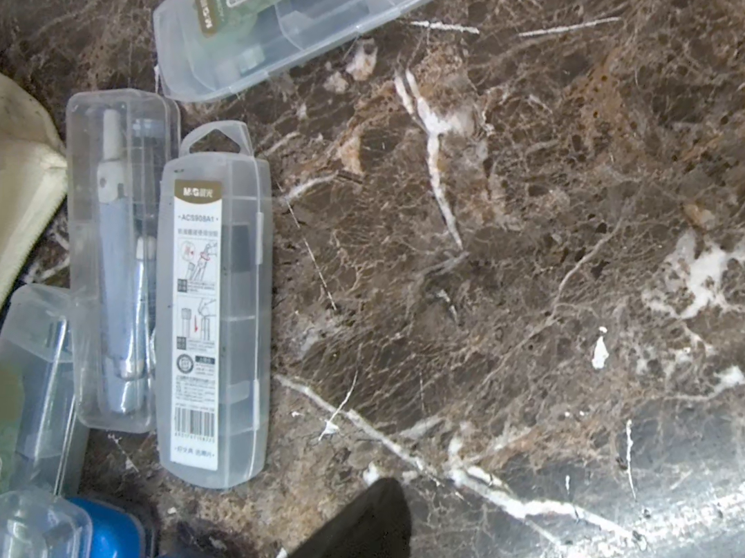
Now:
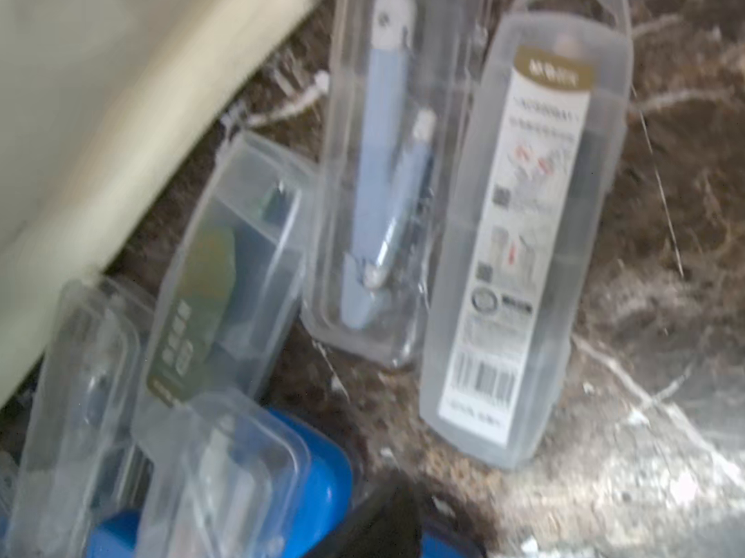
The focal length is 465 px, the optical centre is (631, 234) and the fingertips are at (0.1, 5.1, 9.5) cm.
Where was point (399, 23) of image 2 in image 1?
[115, 182]
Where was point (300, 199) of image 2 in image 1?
[66, 324]
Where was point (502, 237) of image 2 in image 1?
[187, 314]
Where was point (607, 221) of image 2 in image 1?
[281, 284]
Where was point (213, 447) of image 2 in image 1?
[10, 534]
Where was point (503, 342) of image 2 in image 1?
[201, 390]
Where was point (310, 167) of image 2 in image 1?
[75, 298]
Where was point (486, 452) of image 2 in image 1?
[207, 480]
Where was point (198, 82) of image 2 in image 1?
out of view
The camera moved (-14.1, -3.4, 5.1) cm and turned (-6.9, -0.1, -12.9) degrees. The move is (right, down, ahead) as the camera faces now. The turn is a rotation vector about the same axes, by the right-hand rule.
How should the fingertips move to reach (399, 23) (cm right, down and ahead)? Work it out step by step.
Match in image 1: (115, 182)
Lens distortion: small
Corrected for the turn = (115, 182) rotated by (6.9, 0.1, 12.9) degrees = (130, 6)
Disparity in x = 130 − 399 = -269 px
Pixels from centre = 130 − 631 = -501 px
Depth = (focal length × move right − pixels from centre × move ahead) / disparity = (465 × (-14.1) − (-501) × 5.1) / (-269) = (-6556.5 − (-2555.1)) / (-269) = -4001.4 / (-269) = 14.9 cm
Right of the camera ≈ -7.5 cm
Down from the camera ≈ -6.3 cm
From the fingertips = (right, down, depth) − fingertips = (-7.5, -6.3, 14.9) − (0.1, 5.1, 9.5) = (-7.6, -11.4, 5.4) cm
Would closing now pinch that exact spot? no
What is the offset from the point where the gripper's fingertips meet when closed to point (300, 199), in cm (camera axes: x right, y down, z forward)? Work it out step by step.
Match in image 1: (66, 324)
Lens distortion: small
Corrected for the turn = (66, 324) rotated by (6.9, 0.1, 12.9) degrees = (68, 140)
Disparity in x = 68 − 300 = -232 px
Pixels from centre = 68 − 631 = -563 px
Depth = (focal length × move right − pixels from centre × move ahead) / disparity = (465 × (-14.1) − (-563) × 5.1) / (-232) = (-6556.5 − (-2871.3)) / (-232) = -3685.2 / (-232) = 15.9 cm
Right of the camera = (x − centre x) × depth / focal length = (300 − 631) × 15.9 / 465 = -11.3 cm
Down from the camera = (y − centre y) × depth / focal length = (199 − 234) × 15.9 / 465 = -1.2 cm
From the fingertips = (right, down, depth) − fingertips = (-11.3, -1.2, 15.9) − (0.1, 5.1, 9.5) = (-11.4, -6.3, 6.4) cm
Would closing now pinch that exact spot? no
